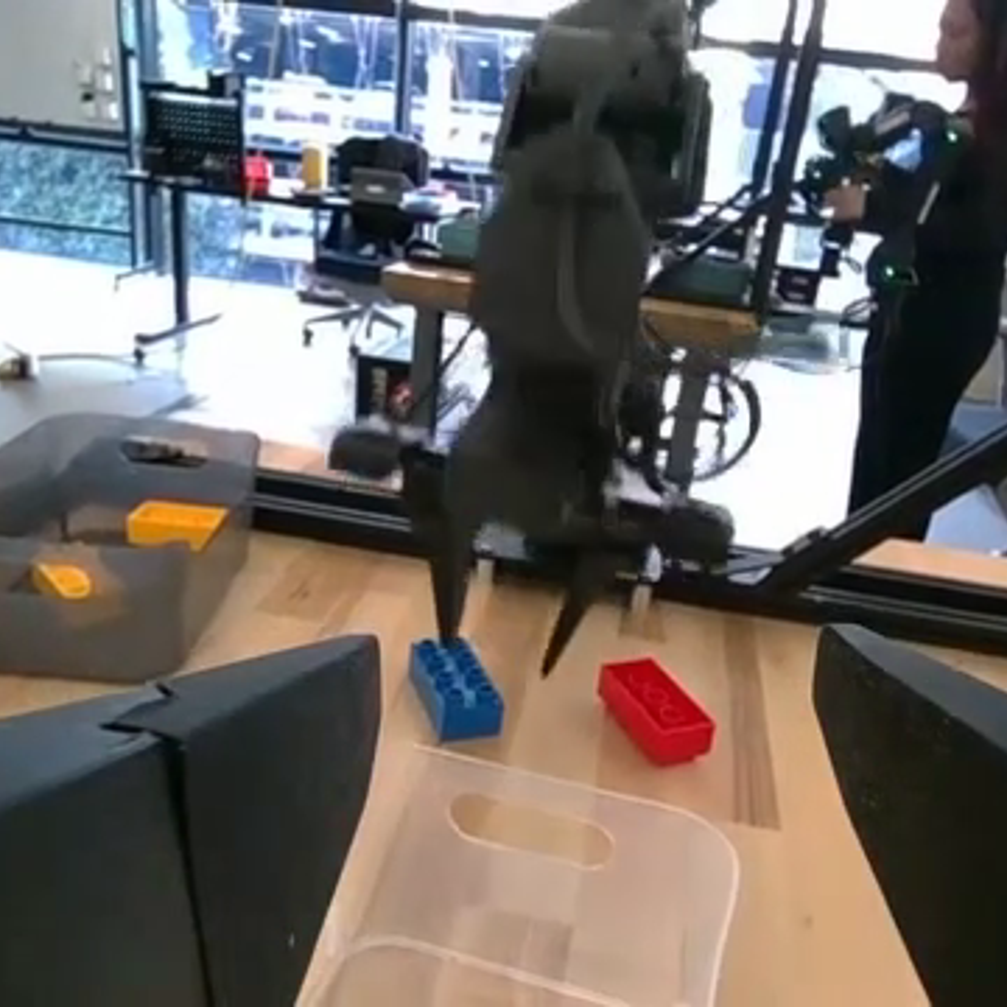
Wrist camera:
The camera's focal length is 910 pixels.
If something is placed just right of the red block at (650, 703) in the picture, is it on the side of the red block at (650, 703) that faces the blue block at (457, 695)? Answer in JSON.
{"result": "no"}
If a wiper moved rightward across the whole photo, which would it pass later, the red block at (650, 703) or the blue block at (457, 695)? Answer in JSON.
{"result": "the red block"}
